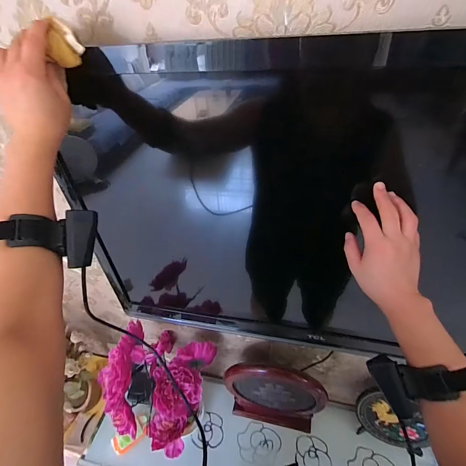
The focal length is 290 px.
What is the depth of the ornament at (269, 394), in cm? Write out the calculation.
Edges: (223, 380), (325, 406)
Physical span ≈ 31.7 cm
Apparent span = sqrt((325 - 223)^2 + (406 - 380)^2) = 105 px
Distance from the camera = focal length * physical span / apparent span = 290 * 31.7 / 105 = 87.6 cm
